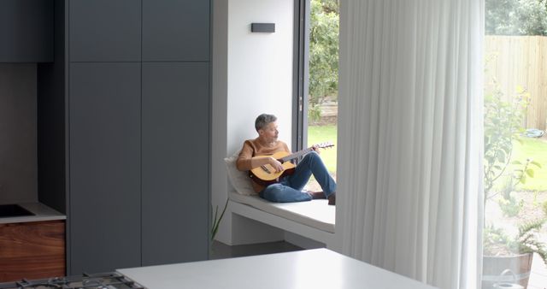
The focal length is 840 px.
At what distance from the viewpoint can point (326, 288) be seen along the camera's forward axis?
239 cm

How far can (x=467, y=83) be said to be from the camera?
4.33m

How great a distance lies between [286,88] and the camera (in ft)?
22.6

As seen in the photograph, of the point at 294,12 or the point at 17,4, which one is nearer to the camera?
the point at 17,4

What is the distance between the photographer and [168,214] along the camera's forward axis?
451 cm

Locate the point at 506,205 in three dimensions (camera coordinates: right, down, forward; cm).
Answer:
(120, 31, 430)

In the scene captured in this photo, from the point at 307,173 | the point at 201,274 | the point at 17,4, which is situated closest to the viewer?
the point at 201,274

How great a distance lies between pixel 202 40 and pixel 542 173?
1.90 metres

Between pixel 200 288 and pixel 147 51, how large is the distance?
2.24 meters

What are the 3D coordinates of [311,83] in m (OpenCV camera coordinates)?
(0.33, -0.52, 7.15)

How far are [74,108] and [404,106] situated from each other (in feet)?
5.82

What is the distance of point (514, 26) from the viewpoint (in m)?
4.16

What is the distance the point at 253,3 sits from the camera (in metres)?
6.68

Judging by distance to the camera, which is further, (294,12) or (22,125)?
(294,12)

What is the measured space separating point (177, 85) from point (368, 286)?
2295mm

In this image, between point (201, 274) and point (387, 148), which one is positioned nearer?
point (201, 274)

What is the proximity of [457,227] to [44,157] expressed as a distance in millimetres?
2223

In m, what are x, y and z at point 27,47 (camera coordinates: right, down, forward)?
(-1.24, -0.49, 4.22)

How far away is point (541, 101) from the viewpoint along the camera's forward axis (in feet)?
13.6

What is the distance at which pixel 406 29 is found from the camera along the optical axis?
4602 millimetres

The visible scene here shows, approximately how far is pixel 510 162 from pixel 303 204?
7.47 feet

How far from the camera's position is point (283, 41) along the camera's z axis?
6816 millimetres

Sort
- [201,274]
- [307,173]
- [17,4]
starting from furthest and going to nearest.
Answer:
[307,173] → [17,4] → [201,274]
